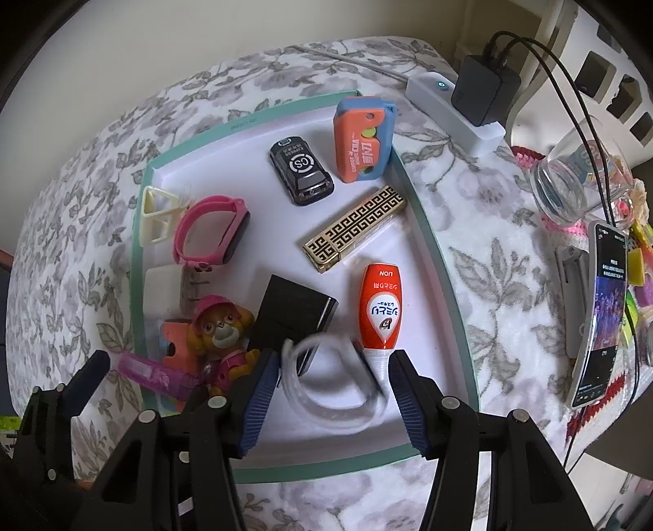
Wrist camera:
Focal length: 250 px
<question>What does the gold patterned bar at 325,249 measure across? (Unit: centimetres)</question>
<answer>Roughly 2 cm.</answer>
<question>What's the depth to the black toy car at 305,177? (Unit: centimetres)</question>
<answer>Maybe 16 cm.</answer>
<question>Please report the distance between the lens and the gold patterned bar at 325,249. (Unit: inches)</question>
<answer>6 in.</answer>
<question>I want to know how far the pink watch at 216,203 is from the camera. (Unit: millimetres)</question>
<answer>172 mm from the camera.</answer>
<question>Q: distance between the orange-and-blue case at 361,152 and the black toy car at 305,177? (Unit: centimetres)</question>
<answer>My estimate is 4 cm.</answer>
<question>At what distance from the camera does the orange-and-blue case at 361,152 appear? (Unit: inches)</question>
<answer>I'd estimate 6 in.</answer>
